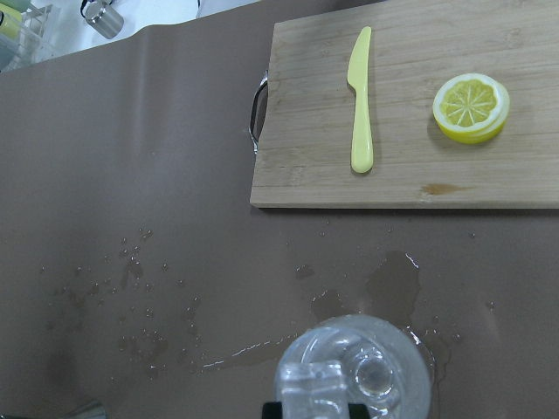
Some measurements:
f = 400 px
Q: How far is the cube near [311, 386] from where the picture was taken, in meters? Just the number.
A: 0.163
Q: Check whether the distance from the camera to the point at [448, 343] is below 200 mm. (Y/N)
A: N.
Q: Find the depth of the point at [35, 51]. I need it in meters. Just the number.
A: 0.808
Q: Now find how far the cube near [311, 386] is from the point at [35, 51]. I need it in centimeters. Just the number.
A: 90.6
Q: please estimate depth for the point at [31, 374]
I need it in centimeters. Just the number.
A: 53.1
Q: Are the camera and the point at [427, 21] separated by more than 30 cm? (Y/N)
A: Y.
